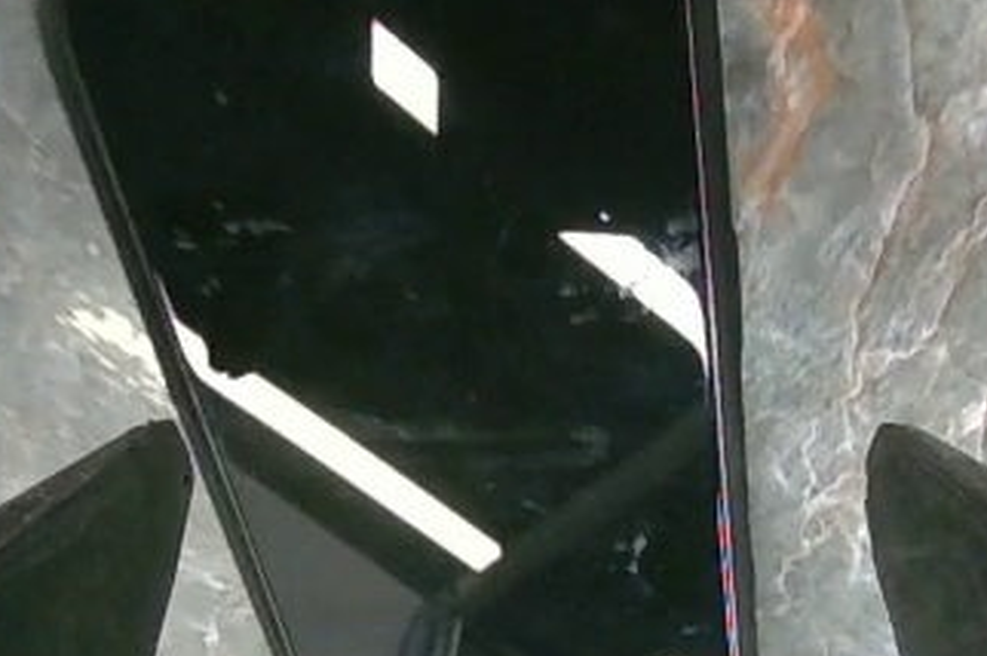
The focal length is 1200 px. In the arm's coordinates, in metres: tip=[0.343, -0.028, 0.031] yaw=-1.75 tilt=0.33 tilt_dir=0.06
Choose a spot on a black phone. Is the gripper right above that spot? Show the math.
Black phone: at (393, 102)
Where the gripper would land: (533, 389)
Offset right in the picture ≈ -0.016 m
Offset up in the picture ≈ 0.041 m
Picture right, in the arm's axes = (cos(yaw), sin(yaw)) = (cos(-1.75), sin(-1.75)) = (-0.178, -0.984)
Picture up, in the arm's axes = (-sin(yaw), cos(yaw)) = (0.984, -0.178)
Move = offset right · picture right + offset up · picture up = -0.016 · (-0.178, -0.984) + 0.041 · (0.984, -0.178) = (0.043, 0.008) m
Goal = tip + move = (0.343, -0.028) + (0.043, 0.008) = (0.386, -0.020) m
Distance to move = √(0.043² + 0.008²) = 0.044 m
Lined up (within 0.02 m)? 0.044 ≥ 0.02, so no
